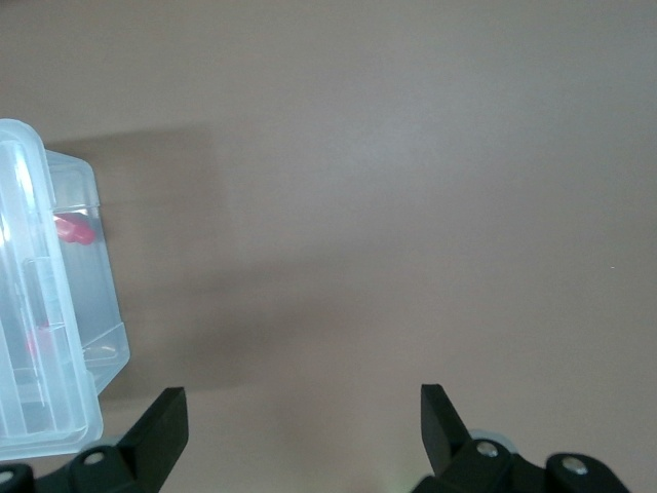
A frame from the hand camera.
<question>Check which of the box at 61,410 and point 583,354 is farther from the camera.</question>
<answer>point 583,354</answer>
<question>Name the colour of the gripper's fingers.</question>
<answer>The gripper's fingers are black.</answer>
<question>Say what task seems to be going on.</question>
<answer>The open gripper may be about to handle the clear plastic container, though the exact task isn't clear.</answer>
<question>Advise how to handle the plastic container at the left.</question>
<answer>Grip it gently by its sides.</answer>
